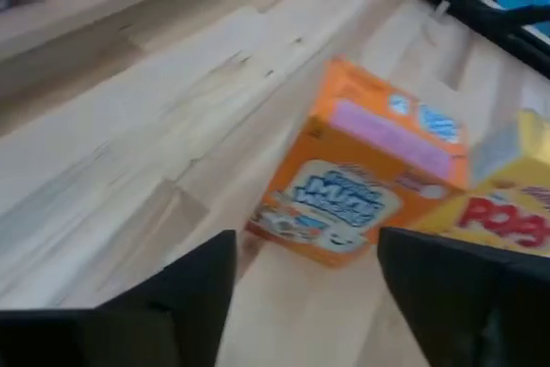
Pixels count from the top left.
i need the depth for the orange cereal box at (354, 194)

The depth is 17.2 cm.

Is it a move to the right to line the TCP up with the orange cereal box at (354, 194)?

Yes

